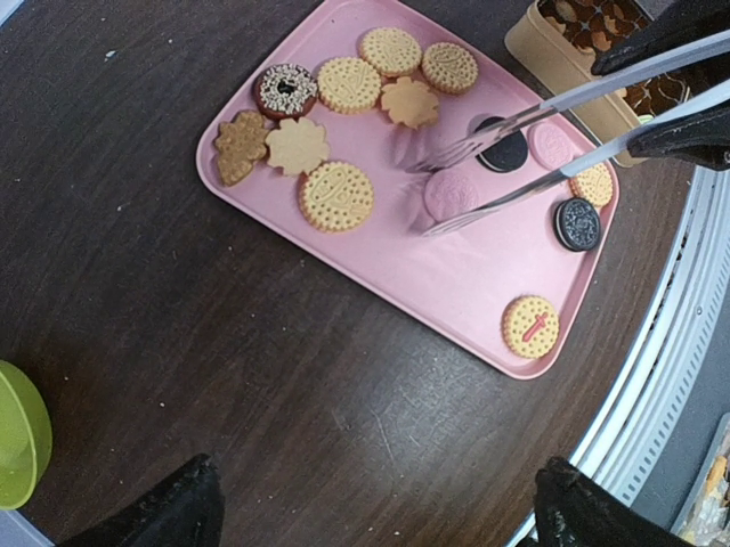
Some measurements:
With sorted(objs, key=lambda o: o.x), would the black disc at pixel (505, 156) appear after or before a detection at the image's centre column?

After

To slide the pink cookie at pixel (551, 147) to the nearest side edge of the photo, which way should it move, left or right?

Right

